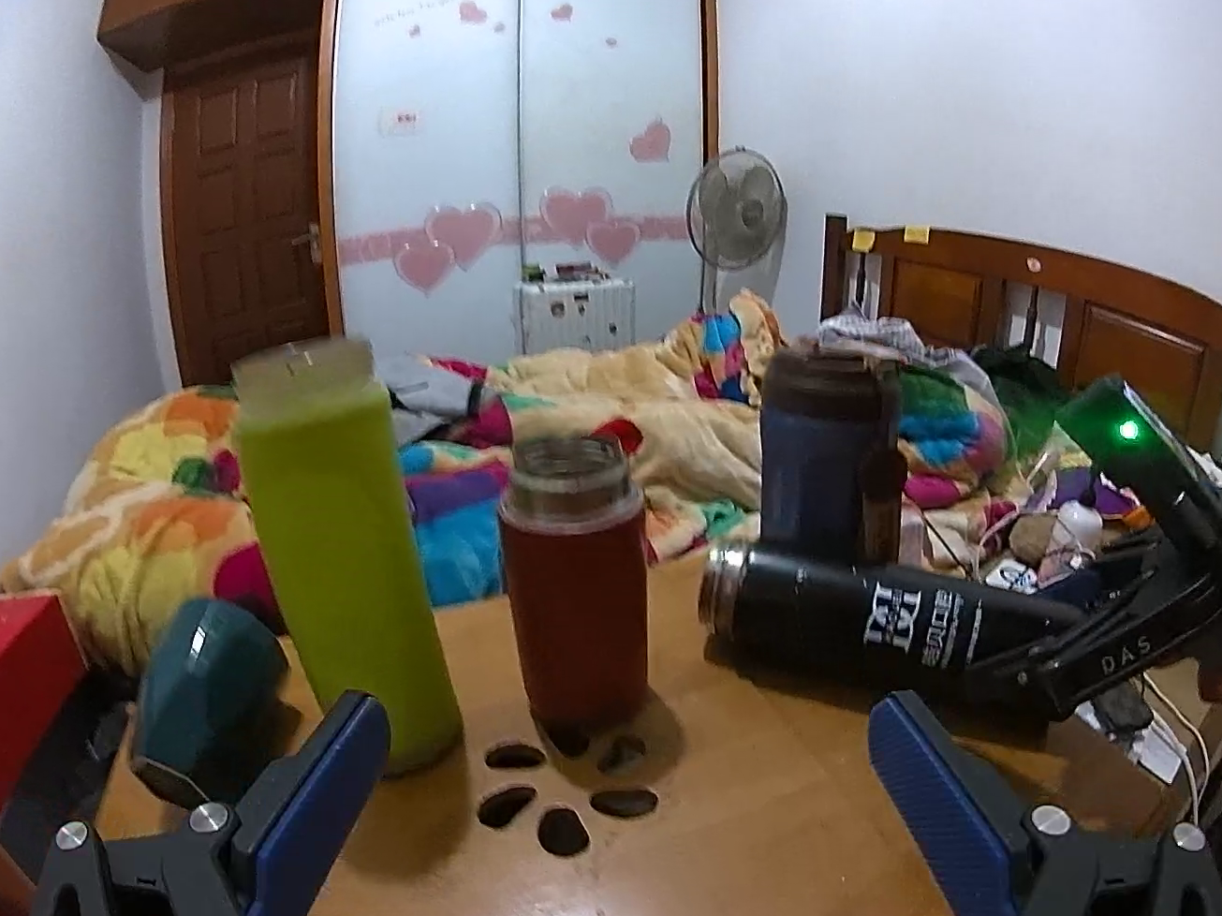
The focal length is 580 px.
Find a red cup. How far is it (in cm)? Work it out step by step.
Location: (579, 593)
Edges: (506, 585), (646, 580)
Size in pixels = sqrt((646 - 506)**2 + (585 - 580)**2) = 140 px
Physical size ~ 5.7 cm
Distance = focal length * physical size / size in pixels = 580 * 5.7 / 140 = 23.6 cm
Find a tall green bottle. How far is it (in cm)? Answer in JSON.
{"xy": [349, 565], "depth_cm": 18.6}
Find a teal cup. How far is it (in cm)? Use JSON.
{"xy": [204, 687], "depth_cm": 19.4}
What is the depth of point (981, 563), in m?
0.712
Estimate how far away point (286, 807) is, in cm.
7.1
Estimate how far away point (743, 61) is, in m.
1.653
